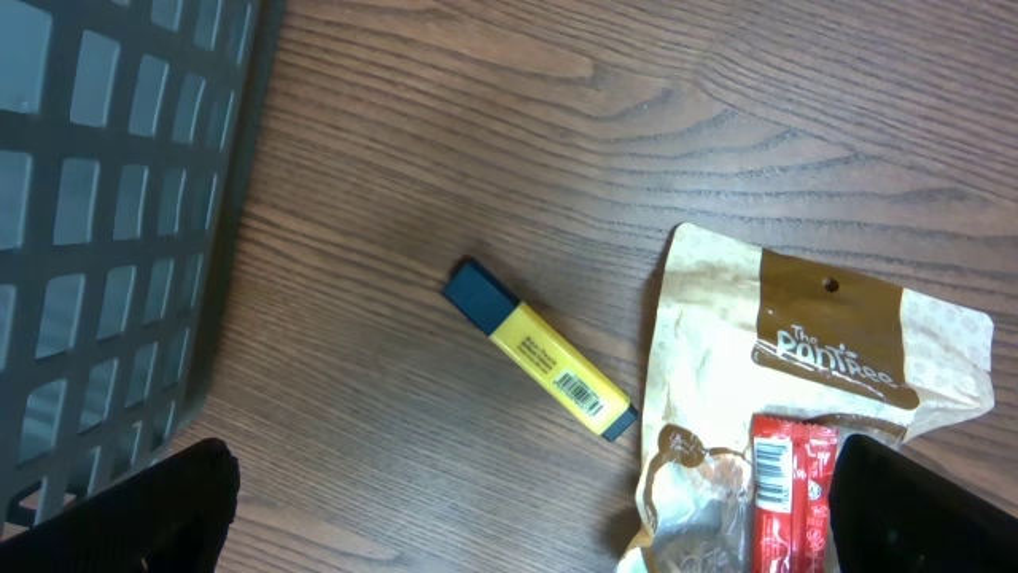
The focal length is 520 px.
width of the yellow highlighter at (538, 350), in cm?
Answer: 2.4 cm
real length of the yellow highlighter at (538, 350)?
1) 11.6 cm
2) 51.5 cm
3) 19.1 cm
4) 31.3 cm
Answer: 1
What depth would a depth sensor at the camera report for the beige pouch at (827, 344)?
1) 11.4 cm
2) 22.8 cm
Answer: 2
